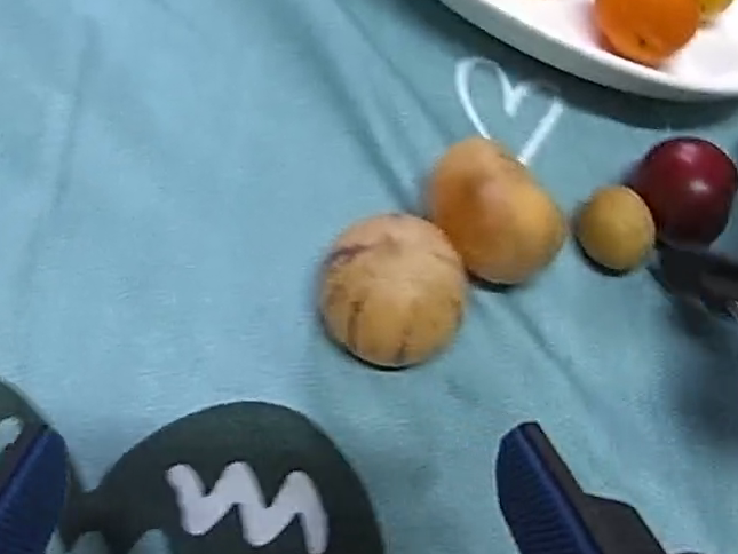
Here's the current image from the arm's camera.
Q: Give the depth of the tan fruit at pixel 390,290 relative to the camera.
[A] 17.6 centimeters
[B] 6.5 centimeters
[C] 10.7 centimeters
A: [A]
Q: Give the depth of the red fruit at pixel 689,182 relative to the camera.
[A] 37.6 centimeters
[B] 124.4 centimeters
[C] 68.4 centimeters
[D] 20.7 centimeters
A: [D]
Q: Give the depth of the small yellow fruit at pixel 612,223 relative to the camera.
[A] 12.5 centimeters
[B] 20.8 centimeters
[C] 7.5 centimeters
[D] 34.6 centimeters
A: [B]
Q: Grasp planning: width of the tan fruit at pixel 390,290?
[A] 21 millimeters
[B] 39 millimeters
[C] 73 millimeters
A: [B]
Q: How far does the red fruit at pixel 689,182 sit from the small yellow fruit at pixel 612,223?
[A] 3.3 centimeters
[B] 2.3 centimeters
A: [A]
